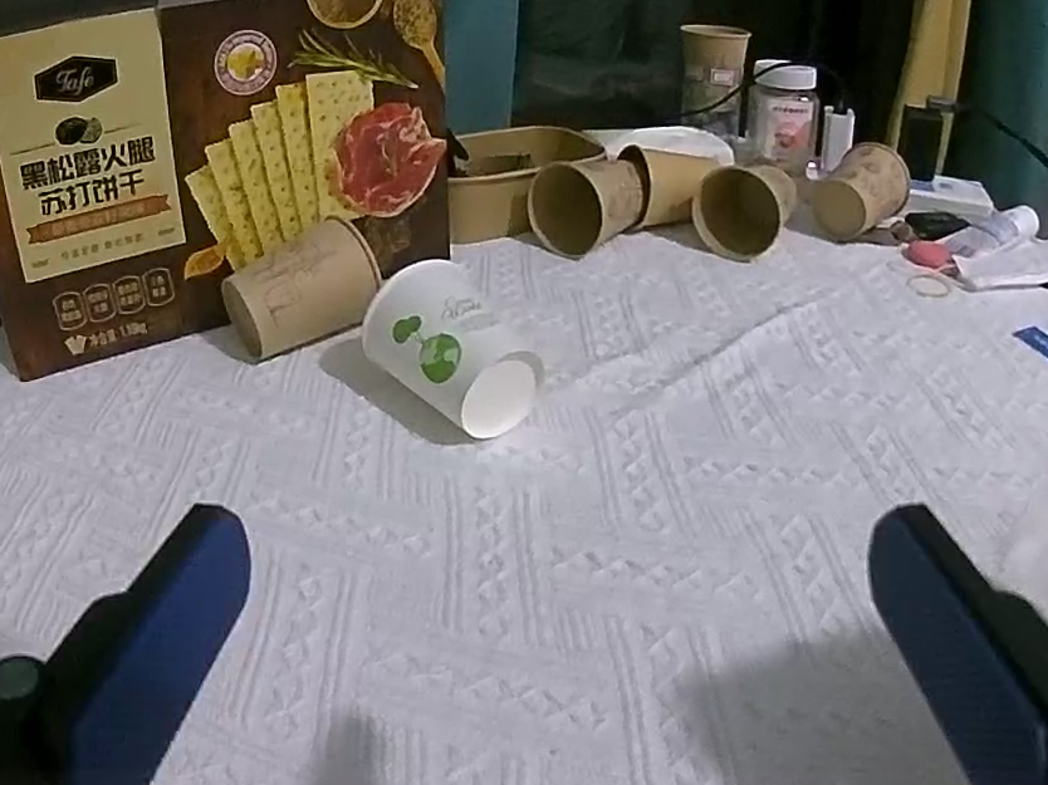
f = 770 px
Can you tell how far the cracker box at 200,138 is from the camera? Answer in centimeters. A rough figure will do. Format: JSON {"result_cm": 43}
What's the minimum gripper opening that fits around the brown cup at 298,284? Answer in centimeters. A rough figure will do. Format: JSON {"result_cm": 6}
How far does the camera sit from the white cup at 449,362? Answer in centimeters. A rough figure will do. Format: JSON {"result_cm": 37}
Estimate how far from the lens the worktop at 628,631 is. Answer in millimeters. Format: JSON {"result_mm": 282}
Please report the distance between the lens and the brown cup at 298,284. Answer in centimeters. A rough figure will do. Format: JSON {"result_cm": 44}
